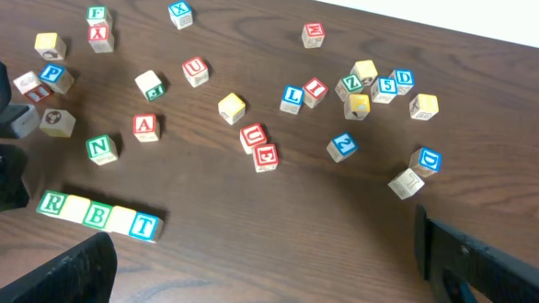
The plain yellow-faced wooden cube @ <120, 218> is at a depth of 14.7 in.
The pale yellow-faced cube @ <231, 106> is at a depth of 17.6 in.
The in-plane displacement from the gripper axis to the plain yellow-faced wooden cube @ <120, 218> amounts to 6.9 in left and 6.6 in down.
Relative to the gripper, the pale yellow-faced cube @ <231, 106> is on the left.
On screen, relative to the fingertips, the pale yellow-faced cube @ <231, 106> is higher.
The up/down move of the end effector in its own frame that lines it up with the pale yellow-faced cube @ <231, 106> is 2.4 in down.
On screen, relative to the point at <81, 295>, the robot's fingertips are higher.
